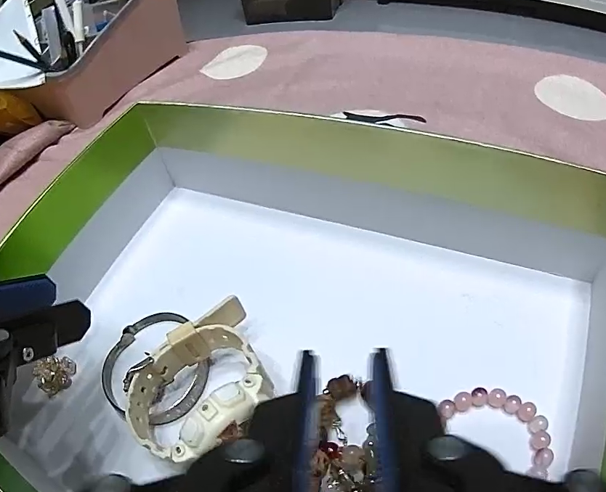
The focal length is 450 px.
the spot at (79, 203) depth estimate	9.1 in
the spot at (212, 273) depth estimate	9.7 in
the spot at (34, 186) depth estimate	13.8 in
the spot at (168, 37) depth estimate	17.5 in
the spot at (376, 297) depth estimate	8.6 in
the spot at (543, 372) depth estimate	6.9 in
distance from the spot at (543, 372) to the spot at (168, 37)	18.6 in
